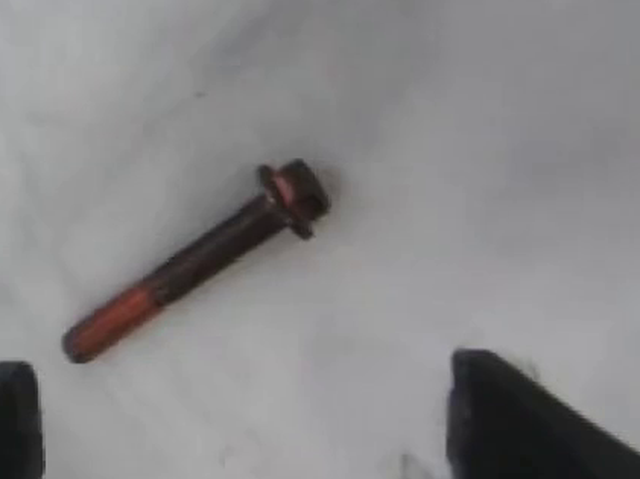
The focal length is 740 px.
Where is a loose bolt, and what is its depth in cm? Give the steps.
Position in the image: (196, 259)
Opposite edges: (95, 308), (320, 182)
Size in pixels = √((320 - 95)² + (308 - 182)²) = 258 px
Real size ≈ 7.0 cm
Depth = focal length × real size / size in pixels = 740 × 7.0 / 258 = 20.1 cm
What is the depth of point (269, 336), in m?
0.197
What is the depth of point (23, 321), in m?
0.202
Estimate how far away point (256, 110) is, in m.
0.190
